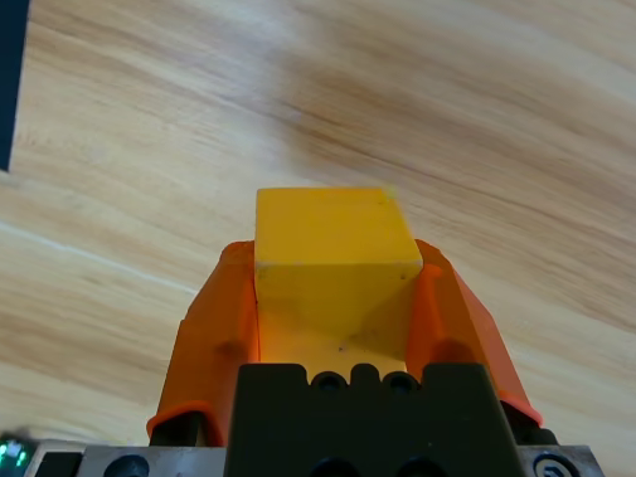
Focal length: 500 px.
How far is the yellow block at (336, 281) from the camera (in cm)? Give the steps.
Actual size ≈ 3.8 cm
Opposite edges: (256, 283), (414, 281)
Apparent size = √((414 − 256)² + (283 − 281)²) = 158 px
Depth = focal length × actual size ÷ apparent size = 500 × 3.8 ÷ 158 = 12.0 cm
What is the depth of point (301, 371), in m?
0.080
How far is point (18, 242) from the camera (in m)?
0.231
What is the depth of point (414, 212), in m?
0.217
